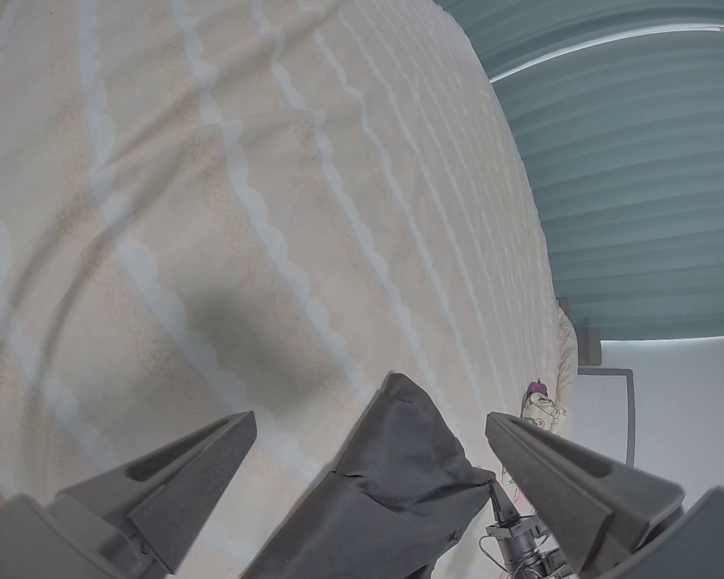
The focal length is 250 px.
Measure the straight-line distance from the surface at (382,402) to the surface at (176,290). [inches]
It comes to 6.6 in.
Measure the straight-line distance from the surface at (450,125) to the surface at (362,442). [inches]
It comes to 19.3 in.
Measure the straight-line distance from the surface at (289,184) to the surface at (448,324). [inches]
It comes to 9.4 in.
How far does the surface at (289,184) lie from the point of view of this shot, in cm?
The surface at (289,184) sits about 16.8 cm away.
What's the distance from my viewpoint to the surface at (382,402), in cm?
Roughly 19.6 cm.
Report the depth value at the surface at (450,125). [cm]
Depth: 38.6 cm.
